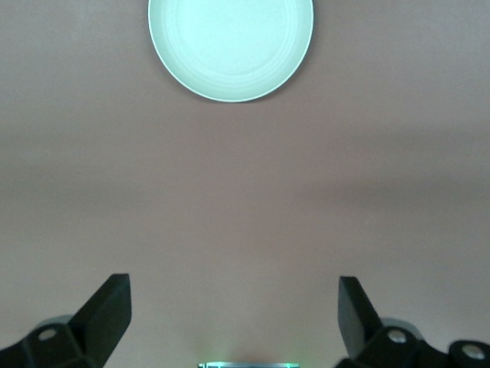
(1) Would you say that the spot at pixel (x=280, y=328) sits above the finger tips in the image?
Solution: No.
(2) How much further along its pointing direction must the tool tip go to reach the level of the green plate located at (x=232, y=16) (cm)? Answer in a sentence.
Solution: Ignoring sideways offset, the green plate located at (x=232, y=16) is ahead of the fingertips along the gripper's pointing direction by 36.8 centimeters.
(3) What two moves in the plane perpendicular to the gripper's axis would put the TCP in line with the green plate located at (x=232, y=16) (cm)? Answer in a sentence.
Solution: Aligning the claw with the green plate located at (x=232, y=16) in the tool frame takes 2.6 centimeters left and 21.6 centimeters up.
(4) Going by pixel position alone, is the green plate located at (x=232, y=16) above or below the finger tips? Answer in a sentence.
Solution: The green plate located at (x=232, y=16) appears above the finger tips in the 2D image.
